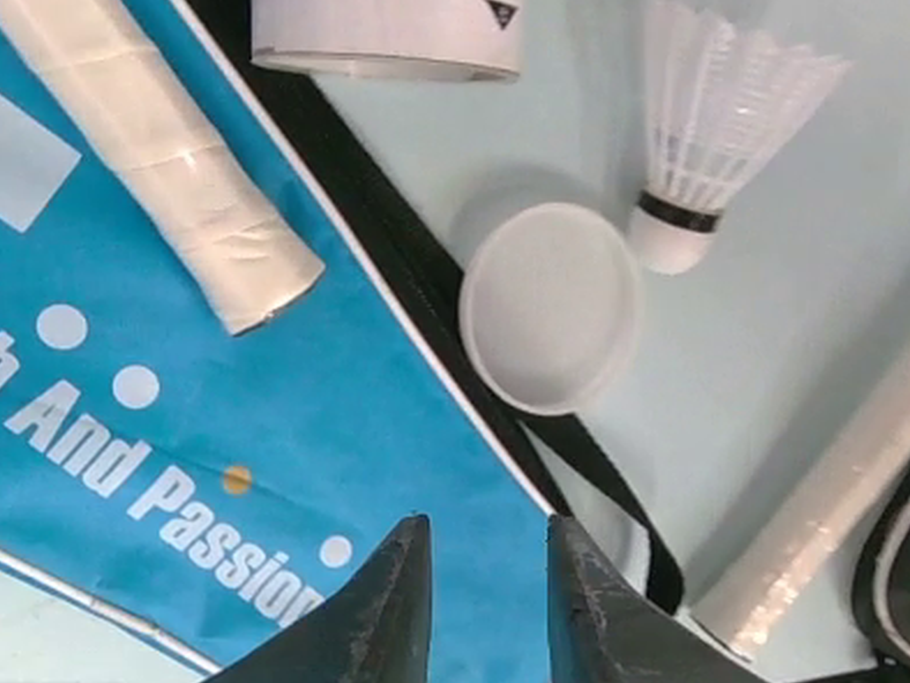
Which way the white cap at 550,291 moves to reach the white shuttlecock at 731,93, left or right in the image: right.
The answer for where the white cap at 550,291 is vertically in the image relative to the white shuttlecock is down.
